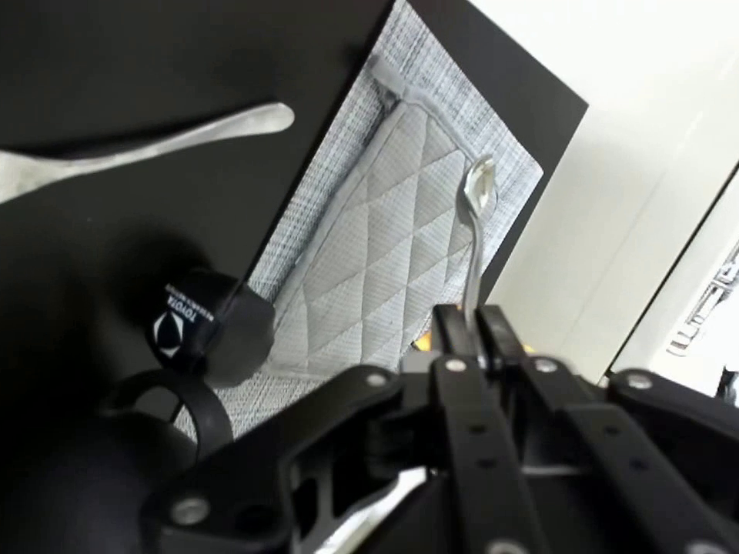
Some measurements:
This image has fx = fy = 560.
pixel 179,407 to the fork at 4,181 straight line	15.8 cm
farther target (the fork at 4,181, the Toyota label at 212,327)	the Toyota label
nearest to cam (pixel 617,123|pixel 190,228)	pixel 190,228
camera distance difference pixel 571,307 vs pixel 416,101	35.7 cm
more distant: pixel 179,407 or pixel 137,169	pixel 179,407
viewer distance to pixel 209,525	8.1 cm
